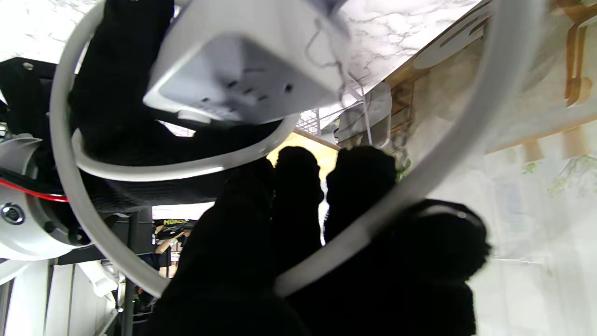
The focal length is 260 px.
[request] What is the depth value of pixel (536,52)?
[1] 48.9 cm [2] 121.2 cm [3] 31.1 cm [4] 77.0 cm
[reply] 1
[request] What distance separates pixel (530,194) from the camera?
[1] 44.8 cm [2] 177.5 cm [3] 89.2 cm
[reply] 1
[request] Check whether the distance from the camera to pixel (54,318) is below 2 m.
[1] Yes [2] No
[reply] 2
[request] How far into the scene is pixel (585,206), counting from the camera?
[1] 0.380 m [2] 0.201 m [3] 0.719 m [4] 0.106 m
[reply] 1
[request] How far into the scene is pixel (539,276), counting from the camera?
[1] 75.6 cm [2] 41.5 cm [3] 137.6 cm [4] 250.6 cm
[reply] 2
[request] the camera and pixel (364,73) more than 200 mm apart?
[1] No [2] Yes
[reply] 2
